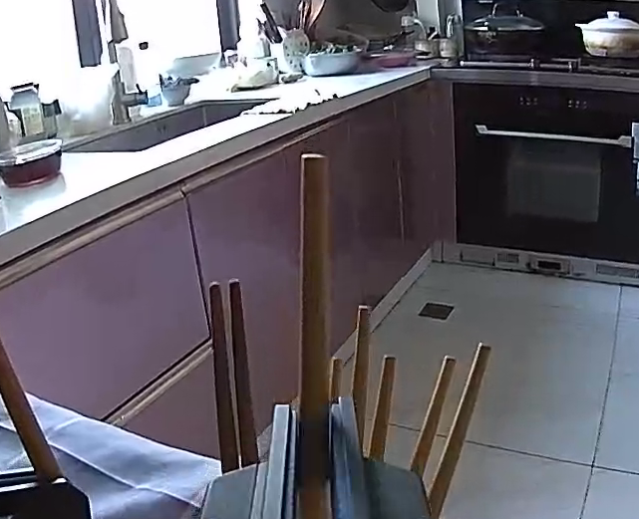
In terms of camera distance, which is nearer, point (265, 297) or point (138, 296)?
point (138, 296)

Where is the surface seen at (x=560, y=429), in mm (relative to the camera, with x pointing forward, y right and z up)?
(1448, 621, -434)

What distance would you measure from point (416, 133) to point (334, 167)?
0.61 m

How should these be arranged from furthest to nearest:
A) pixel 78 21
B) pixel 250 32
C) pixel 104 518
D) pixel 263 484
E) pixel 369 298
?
pixel 250 32 > pixel 369 298 > pixel 78 21 > pixel 104 518 > pixel 263 484

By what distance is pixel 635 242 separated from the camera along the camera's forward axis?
2.01 metres

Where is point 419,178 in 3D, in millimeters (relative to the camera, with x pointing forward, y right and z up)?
(2160, 356, 288)

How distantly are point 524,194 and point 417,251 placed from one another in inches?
17.88

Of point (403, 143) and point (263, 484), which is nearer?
point (263, 484)

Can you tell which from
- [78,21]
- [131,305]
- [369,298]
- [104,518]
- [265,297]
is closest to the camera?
[104,518]

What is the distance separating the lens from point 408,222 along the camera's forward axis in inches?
83.99

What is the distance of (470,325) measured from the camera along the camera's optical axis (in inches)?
77.52

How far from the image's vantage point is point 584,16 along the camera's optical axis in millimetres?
2089

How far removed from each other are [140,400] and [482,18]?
1.87 metres

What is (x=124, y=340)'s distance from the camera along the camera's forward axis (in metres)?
0.97

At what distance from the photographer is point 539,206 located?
214.7cm

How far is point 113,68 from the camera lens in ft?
4.81

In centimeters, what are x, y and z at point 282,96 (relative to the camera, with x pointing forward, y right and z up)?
(166.4, -10.1, 45.5)

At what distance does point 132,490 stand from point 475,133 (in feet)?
6.48

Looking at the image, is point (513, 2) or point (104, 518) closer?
point (104, 518)

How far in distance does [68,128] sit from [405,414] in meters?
1.15

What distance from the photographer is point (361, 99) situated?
165.3 cm

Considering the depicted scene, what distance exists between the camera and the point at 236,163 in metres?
1.21

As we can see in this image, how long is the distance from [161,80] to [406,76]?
79.4 cm
